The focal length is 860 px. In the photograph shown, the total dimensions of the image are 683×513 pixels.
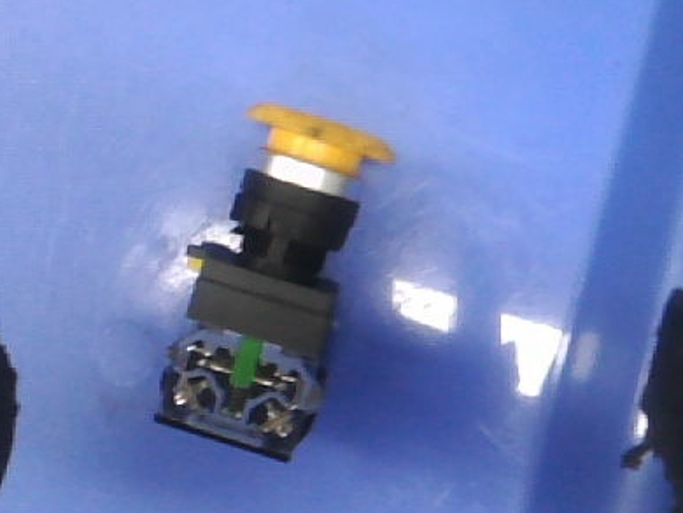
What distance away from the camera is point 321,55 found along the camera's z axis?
23.8 centimetres

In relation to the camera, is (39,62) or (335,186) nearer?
(335,186)

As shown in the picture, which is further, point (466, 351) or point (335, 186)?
point (466, 351)

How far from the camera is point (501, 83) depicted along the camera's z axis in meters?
0.237

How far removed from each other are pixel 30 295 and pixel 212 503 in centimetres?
7.3

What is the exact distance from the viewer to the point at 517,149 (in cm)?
23.6

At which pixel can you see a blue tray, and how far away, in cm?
[42,7], 23.6 cm

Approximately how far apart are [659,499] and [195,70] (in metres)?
0.157

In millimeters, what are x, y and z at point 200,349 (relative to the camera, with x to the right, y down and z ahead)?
(-32, 21, 201)

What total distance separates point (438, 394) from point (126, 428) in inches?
3.26

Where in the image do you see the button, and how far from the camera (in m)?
(267, 288), 0.203 m

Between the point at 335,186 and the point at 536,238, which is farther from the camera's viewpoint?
the point at 536,238

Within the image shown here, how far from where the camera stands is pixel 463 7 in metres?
0.238

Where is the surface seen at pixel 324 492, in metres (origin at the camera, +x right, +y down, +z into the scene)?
(-0.004, 0.061, 0.234)

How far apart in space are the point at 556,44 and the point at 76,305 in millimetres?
150

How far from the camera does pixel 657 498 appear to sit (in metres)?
0.184

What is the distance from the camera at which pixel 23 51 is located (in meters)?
0.235

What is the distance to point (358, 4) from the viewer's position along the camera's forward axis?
9.40 inches

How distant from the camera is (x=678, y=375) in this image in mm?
95
